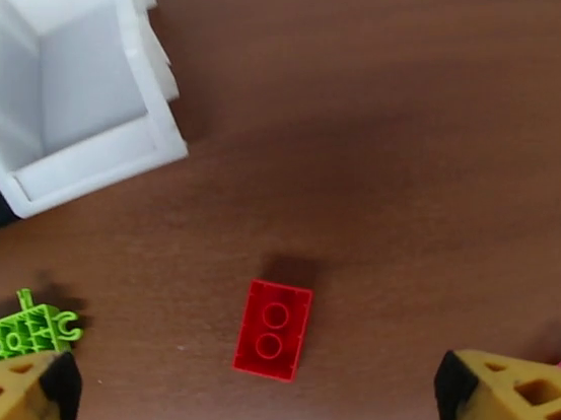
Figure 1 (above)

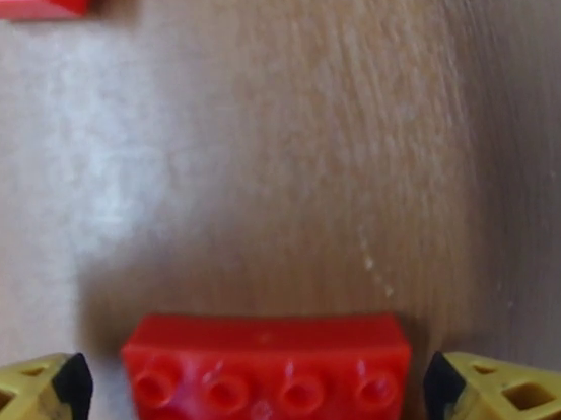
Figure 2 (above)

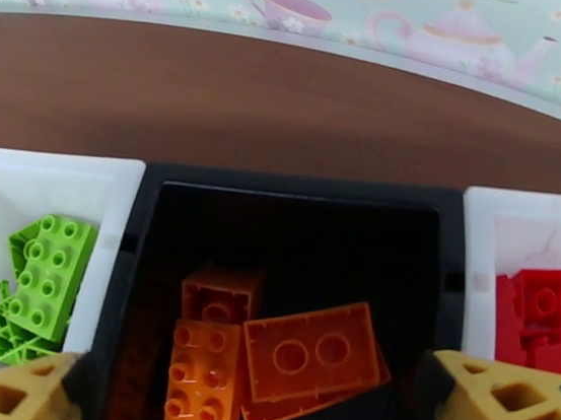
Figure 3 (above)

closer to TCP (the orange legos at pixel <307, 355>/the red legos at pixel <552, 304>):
the orange legos
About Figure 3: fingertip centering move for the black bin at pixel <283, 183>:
right: 3 millimeters, up: 13 millimeters
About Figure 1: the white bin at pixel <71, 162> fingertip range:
184 millimeters
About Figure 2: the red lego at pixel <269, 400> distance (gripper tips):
7 millimeters
